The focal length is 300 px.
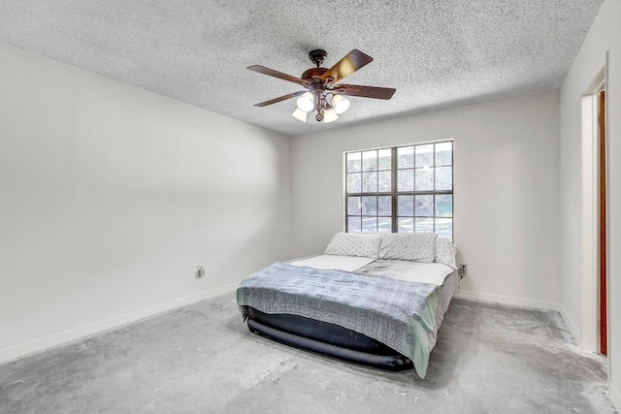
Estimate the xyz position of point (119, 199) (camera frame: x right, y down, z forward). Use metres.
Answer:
(-2.00, -0.08, 3.13)

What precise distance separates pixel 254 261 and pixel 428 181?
2887 mm

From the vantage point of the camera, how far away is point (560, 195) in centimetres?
332

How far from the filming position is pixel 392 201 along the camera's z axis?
4.53 m

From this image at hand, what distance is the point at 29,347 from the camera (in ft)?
8.14

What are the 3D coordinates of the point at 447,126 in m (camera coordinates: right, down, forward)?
(1.83, -1.07, 3.98)

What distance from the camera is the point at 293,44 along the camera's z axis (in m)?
2.38

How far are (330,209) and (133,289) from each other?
9.83 feet

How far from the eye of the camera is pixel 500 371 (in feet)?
7.01

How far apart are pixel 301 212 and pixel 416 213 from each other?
1994 mm

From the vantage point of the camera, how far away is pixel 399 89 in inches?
131

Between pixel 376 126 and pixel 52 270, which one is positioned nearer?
pixel 52 270

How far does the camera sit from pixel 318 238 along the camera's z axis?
5.16 meters

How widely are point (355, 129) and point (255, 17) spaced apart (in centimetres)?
290

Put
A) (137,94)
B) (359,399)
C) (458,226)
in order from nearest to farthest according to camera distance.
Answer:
(359,399), (137,94), (458,226)

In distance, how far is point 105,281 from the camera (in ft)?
9.82

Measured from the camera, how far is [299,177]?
538cm

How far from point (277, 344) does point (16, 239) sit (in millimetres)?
2325

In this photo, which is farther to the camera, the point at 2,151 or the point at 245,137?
the point at 245,137

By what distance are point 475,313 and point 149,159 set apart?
4.04 m

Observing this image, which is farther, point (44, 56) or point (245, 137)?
point (245, 137)

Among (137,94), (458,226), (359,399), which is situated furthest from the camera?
(458,226)

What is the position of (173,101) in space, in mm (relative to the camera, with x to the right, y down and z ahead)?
(-1669, -1286, 3633)
